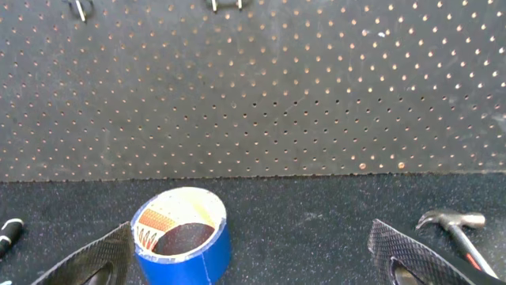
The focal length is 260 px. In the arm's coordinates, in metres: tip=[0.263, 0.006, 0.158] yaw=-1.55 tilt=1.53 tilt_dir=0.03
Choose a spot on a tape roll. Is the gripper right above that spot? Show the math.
Tape roll: pixel (179, 229)
Where the gripper would land: below the picture
Offset right in the picture ≈ -0.094 m
Offset up in the picture ≈ 0.133 m
Picture right, in the arm's axes = (cos(yaw), sin(yaw)) = (cos(-1.55), sin(-1.55)) = (0.021, -1.000)
Picture up, in the arm's axes = (-sin(yaw), cos(yaw)) = (1.000, 0.021)
Move = offset right × picture right + offset up × picture up = -0.094 × (0.021, -1.000) + 0.133 × (1.000, 0.021) = (0.131, 0.097) m
Target = tip + move = (0.263, 0.006) + (0.131, 0.097) = (0.394, 0.103) m
Distance to move = √(0.131² + 0.097²) = 0.163 m
Lined up (within 0.02 m)? 0.163 ≥ 0.02, so no
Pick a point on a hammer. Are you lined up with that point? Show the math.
Hammer: pixel (448, 218)
Where the gripper would land: below the picture
Offset right in the picture ≈ 0.195 m
Offset up in the picture ≈ 0.126 m
Picture right, in the arm's axes = (cos(yaw), sin(yaw)) = (cos(-1.55), sin(-1.55)) = (0.021, -1.000)
Picture up, in the arm's axes = (-sin(yaw), cos(yaw)) = (1.000, 0.021)
Move = offset right × picture right + offset up × picture up = 0.195 × (0.021, -1.000) + 0.126 × (1.000, 0.021) = (0.130, -0.192) m
Target = tip + move = (0.263, 0.006) + (0.130, -0.192) = (0.393, -0.186) m
Distance to move = √(0.130² + (-0.192)²) = 0.232 m
Lined up (within 0.02 m)? 0.232 ≥ 0.02, so no
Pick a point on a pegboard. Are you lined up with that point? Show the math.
Pegboard: pixel (285, 87)
Where the gripper would land: below the picture
Offset right in the picture ≈ 0.034 m
Offset up in the picture ≈ 0.238 m
Picture right, in the arm's axes = (cos(yaw), sin(yaw)) = (cos(-1.55), sin(-1.55)) = (0.021, -1.000)
Picture up, in the arm's axes = (-sin(yaw), cos(yaw)) = (1.000, 0.021)
Move = offset right × picture right + offset up × picture up = 0.034 × (0.021, -1.000) + 0.238 × (1.000, 0.021) = (0.239, -0.029) m
Target = tip + move = (0.263, 0.006) + (0.239, -0.029) = (0.502, -0.023) m
Distance to move = √(0.239² + (-0.029)²) = 0.241 m
Lined up (within 0.02 m)? 0.241 ≥ 0.02, so no
